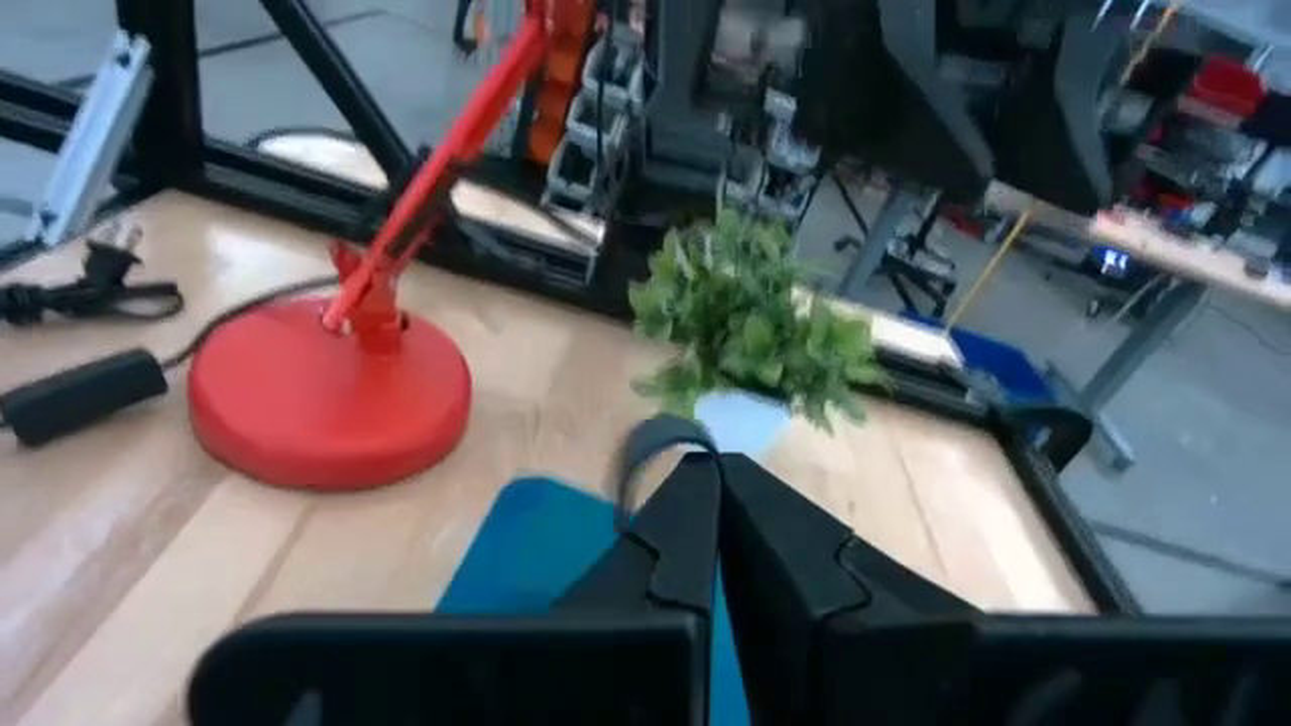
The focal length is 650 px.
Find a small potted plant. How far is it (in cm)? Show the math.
Location: (773, 349)
Edges: (632, 305), (867, 329)
Span in pixels = √((867 - 632)² + (329 - 305)²) = 236 px
True span ≈ 13.2 cm
Distance = focal length · true span / span in pixels = 650 · 13.2 / 236 = 36.4 cm
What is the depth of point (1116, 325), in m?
3.65
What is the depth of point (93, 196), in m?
0.43
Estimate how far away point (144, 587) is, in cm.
26.7
